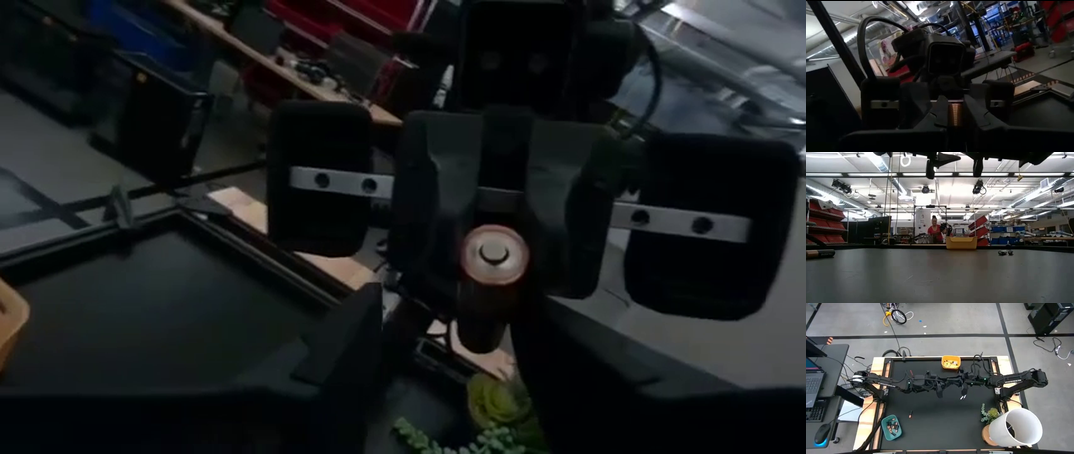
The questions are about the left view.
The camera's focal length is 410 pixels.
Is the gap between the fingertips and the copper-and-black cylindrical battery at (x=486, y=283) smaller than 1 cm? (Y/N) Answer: N
